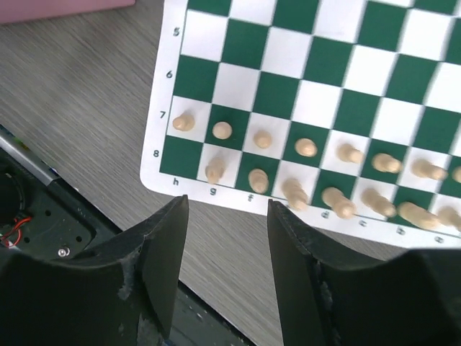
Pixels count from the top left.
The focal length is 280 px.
### Tell me whether the pink box located at column 11, row 14 is left or right of the chessboard located at column 319, row 106 in the image.
A: left
B: right
A

### Compared to the chessboard located at column 319, row 106, is the pink box located at column 11, row 14 down or up on screen?
A: up
B: down
A

### In the direction the gripper is pointing, would moving 5 cm take the fingertips beyond the chessboard located at column 319, row 106?
A: No
B: Yes
A

